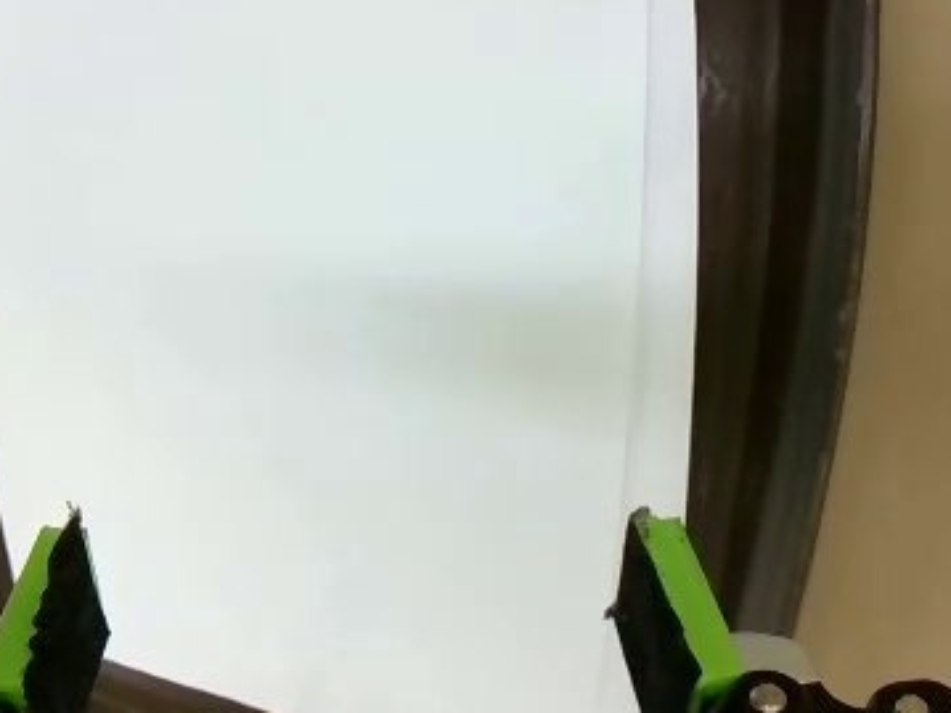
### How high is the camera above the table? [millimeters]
It's 209mm up.

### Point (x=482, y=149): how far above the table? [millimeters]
It's 0mm up.

